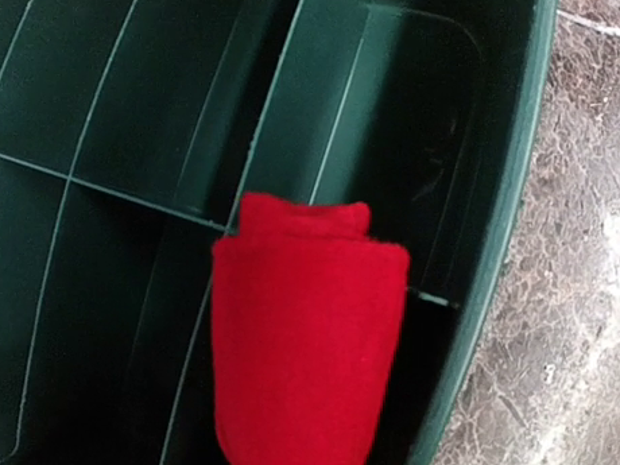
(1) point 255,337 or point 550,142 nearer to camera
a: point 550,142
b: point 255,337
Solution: b
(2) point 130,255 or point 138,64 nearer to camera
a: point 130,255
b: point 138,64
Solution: b
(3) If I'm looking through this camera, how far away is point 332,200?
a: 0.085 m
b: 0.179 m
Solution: b
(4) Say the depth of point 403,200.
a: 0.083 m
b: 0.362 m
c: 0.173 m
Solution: c
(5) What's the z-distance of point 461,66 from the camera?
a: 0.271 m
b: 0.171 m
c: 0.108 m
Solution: b
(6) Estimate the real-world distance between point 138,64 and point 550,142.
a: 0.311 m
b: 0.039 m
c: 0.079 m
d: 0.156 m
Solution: d
